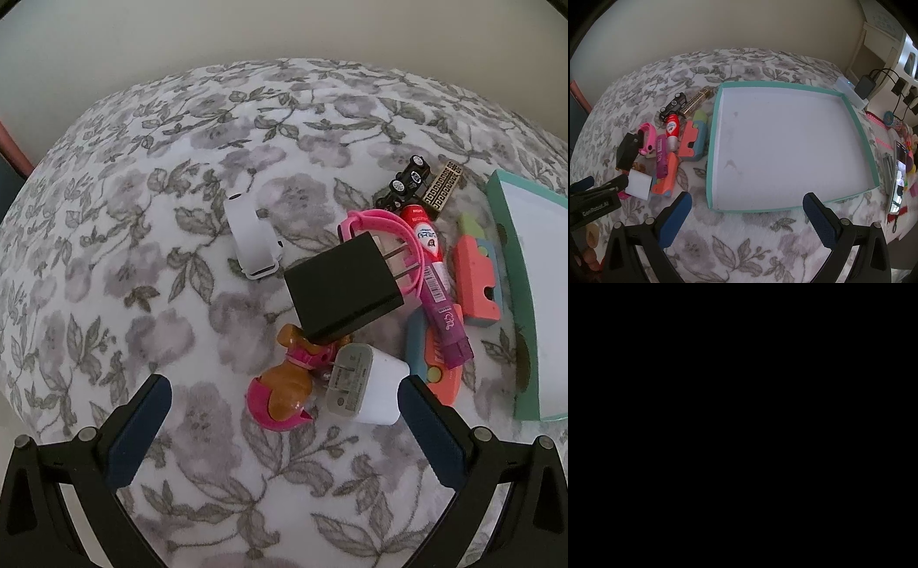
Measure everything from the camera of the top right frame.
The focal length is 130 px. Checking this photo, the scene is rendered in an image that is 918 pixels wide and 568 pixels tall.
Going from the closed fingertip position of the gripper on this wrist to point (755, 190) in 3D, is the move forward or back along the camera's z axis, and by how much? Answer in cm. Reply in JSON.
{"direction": "forward", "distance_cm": 5.2}

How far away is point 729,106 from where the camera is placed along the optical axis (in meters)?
0.25

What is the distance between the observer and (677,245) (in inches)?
5.69

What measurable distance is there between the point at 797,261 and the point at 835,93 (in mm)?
347

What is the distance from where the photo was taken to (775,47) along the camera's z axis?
1.301ft

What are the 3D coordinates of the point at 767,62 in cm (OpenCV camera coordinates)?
(6.5, -27.7, 33.4)

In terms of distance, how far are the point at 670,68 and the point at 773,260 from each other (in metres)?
0.59

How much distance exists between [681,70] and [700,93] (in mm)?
169

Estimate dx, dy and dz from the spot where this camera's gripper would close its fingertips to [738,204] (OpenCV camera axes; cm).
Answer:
(-1.3, 3.4, 4.4)

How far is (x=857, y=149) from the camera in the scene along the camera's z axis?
206mm

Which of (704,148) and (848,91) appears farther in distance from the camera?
(848,91)

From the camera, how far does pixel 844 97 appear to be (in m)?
0.24

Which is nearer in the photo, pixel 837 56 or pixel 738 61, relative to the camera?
pixel 738 61

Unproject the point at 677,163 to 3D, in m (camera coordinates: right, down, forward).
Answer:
(-0.110, 0.016, 0.194)

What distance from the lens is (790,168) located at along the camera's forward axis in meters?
0.19

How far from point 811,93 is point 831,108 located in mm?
57

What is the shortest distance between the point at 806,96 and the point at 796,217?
24.7cm

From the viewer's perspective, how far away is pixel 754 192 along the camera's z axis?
0.592ft

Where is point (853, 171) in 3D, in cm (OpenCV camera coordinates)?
(19.9, 3.2, 18.8)

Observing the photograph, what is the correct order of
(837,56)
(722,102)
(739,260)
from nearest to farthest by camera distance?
(739,260) → (722,102) → (837,56)

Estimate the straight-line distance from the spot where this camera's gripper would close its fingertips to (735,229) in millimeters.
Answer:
75

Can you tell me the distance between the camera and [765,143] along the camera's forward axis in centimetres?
21.2

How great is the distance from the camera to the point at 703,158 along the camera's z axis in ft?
0.67

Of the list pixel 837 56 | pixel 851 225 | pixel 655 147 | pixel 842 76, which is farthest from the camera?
pixel 837 56

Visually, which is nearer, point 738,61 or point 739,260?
point 739,260

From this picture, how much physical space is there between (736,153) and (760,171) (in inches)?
1.84

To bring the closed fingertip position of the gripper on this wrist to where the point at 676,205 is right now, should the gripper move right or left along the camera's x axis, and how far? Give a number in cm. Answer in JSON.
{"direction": "left", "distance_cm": 4.9}
